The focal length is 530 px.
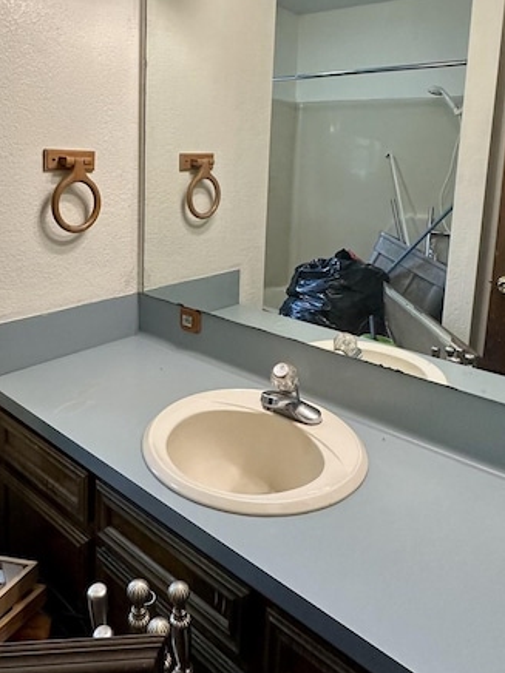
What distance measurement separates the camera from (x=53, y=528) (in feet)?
4.12

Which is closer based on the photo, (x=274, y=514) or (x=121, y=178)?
(x=274, y=514)

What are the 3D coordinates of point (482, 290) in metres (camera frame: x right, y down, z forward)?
(0.47, -0.11, 1.14)

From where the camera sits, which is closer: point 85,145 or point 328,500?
point 328,500

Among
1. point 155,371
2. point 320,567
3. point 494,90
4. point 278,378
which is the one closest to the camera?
point 320,567

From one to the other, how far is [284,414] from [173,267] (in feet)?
2.08

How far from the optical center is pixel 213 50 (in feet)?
4.66

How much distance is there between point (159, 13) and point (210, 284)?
825mm

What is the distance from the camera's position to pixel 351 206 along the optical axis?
1290 millimetres

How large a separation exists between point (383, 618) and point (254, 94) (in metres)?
1.21

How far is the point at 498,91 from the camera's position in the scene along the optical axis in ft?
3.36

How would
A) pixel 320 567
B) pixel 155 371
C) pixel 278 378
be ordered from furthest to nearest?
pixel 155 371 > pixel 278 378 > pixel 320 567

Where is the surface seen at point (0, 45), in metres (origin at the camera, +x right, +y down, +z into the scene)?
(-0.60, -0.69, 1.09)

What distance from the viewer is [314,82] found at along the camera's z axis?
125 centimetres

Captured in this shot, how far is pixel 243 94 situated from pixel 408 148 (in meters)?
0.53

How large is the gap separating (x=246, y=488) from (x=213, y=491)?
1.16ft

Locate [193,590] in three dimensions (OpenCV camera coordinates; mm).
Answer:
(-107, 408, 979)

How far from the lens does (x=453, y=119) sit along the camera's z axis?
109 centimetres

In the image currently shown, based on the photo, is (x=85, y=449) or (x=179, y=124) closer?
(x=85, y=449)

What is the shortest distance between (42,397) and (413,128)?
105 cm

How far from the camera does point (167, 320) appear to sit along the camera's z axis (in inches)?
64.1

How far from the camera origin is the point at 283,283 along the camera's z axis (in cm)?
145

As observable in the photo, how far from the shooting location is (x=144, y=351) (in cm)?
158
